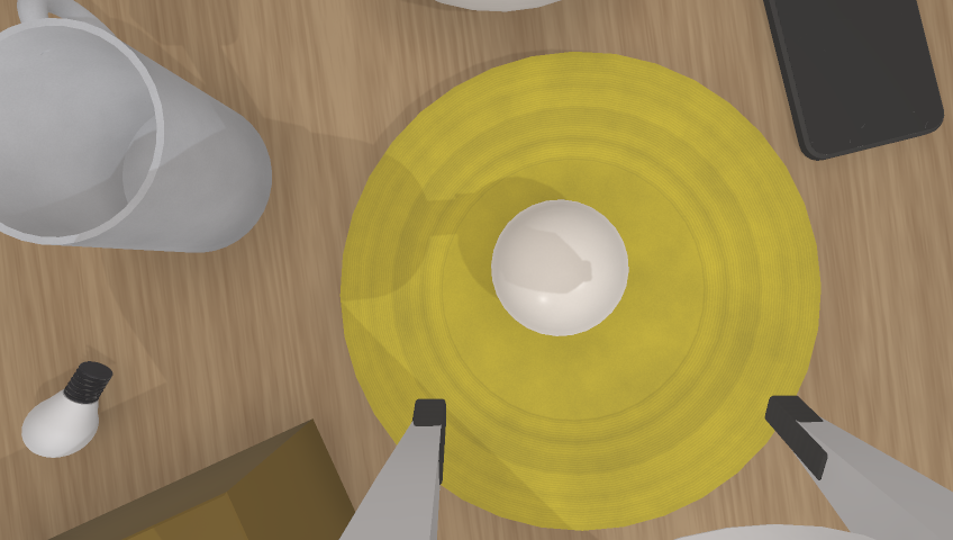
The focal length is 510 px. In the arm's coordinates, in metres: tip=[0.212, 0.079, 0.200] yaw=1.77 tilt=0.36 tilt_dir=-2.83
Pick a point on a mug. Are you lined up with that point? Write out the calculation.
Mug: pixel (108, 144)
Where the gripper would land: (544, 334)
Error right in the picture ≈ -0.238 m
Error up in the picture ≈ 0.104 m
Picture right, in the arm's axes = (cos(yaw), sin(yaw)) = (cos(1.77), sin(1.77)) = (-0.198, 0.980)
Picture up, in the arm's axes = (-sin(yaw), cos(yaw)) = (-0.980, -0.198)
Move = error right · picture right + error up · picture up = -0.238 · (-0.198, 0.980) + 0.104 · (-0.980, -0.198) = (-0.055, -0.254) m
Target = tip + move = (0.212, 0.079) + (-0.055, -0.254) = (0.157, -0.175) m
Distance to move = √((-0.055)² + (-0.254)²) = 0.260 m
Lined up (within 0.02 m)? 0.260 ≥ 0.02, so no
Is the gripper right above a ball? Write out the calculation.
Ball: pixel (560, 268)
Where the gripper would land: (544, 334)
Error right in the picture ≈ -0.001 m
Error up in the picture ≈ 0.037 m
Picture right, in the arm's axes = (cos(yaw), sin(yaw)) = (cos(1.77), sin(1.77)) = (-0.198, 0.980)
Picture up, in the arm's axes = (-sin(yaw), cos(yaw)) = (-0.980, -0.198)
Move = error right · picture right + error up · picture up = -0.001 · (-0.198, 0.980) + 0.037 · (-0.980, -0.198) = (-0.036, -0.008) m
Target = tip + move = (0.212, 0.079) + (-0.036, -0.008) = (0.176, 0.071) m
Distance to move = √((-0.036)² + (-0.008)²) = 0.037 m
Lined up (within 0.02 m)? 0.037 ≥ 0.02, so no
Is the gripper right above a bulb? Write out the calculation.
Bulb: pixel (67, 414)
Where the gripper would land: (544, 334)
Error right in the picture ≈ -0.254 m
Error up in the picture ≈ -0.041 m
Picture right, in the arm's axes = (cos(yaw), sin(yaw)) = (cos(1.77), sin(1.77)) = (-0.198, 0.980)
Picture up, in the arm's axes = (-sin(yaw), cos(yaw)) = (-0.980, -0.198)
Move = error right · picture right + error up · picture up = -0.254 · (-0.198, 0.980) + (-0.041) · (-0.980, -0.198) = (0.090, -0.241) m
Target = tip + move = (0.212, 0.079) + (0.090, -0.241) = (0.302, -0.162) m
Distance to move = √(0.090² + (-0.241)²) = 0.257 m
Lined up (within 0.02 m)? 0.257 ≥ 0.02, so no
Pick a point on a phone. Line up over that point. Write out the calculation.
Phone: pixel (854, 73)
Where the gripper would land: (544, 334)
Error right in the picture ≈ 0.168 m
Error up in the picture ≈ 0.143 m
Picture right, in the arm's axes = (cos(yaw), sin(yaw)) = (cos(1.77), sin(1.77)) = (-0.198, 0.980)
Picture up, in the arm's axes = (-sin(yaw), cos(yaw)) = (-0.980, -0.198)
Move = error right · picture right + error up · picture up = 0.168 · (-0.198, 0.980) + 0.143 · (-0.980, -0.198) = (-0.173, 0.136) m
Target = tip + move = (0.212, 0.079) + (-0.173, 0.136) = (0.039, 0.215) m
Distance to move = √((-0.173)² + 0.136²) = 0.220 m
Lined up before the move (within 0.02 m)? 0.220 ≥ 0.02, so no
